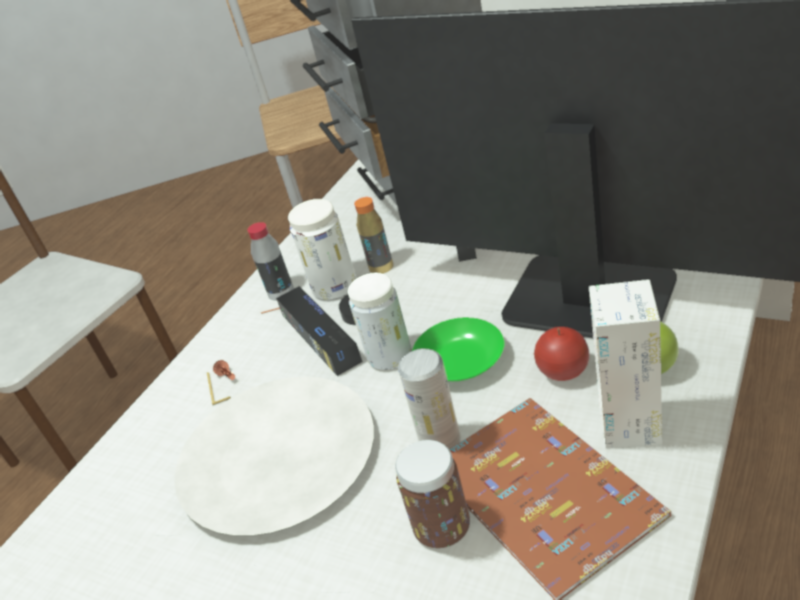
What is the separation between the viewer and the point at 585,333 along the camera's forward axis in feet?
3.579

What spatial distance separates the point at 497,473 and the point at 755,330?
1411 mm

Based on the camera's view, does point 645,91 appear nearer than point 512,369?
Yes

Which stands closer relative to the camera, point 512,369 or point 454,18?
point 454,18

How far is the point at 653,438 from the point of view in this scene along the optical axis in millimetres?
923

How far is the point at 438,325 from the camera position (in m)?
1.145

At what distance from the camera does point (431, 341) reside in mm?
1137

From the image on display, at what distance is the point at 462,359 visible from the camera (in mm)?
1108

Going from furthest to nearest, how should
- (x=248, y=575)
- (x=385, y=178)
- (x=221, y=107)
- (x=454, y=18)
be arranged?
(x=221, y=107)
(x=385, y=178)
(x=454, y=18)
(x=248, y=575)

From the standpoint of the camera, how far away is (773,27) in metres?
0.822

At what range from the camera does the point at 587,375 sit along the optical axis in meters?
1.040

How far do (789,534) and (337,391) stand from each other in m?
1.071

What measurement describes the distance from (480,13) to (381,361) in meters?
0.469

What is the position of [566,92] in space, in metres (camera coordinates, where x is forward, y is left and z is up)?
(0.970, -0.201, 0.250)

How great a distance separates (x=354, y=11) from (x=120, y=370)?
5.615 feet

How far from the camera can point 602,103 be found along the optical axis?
3.142 feet

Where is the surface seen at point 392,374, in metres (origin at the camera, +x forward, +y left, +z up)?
(1.120, 0.010, -0.104)

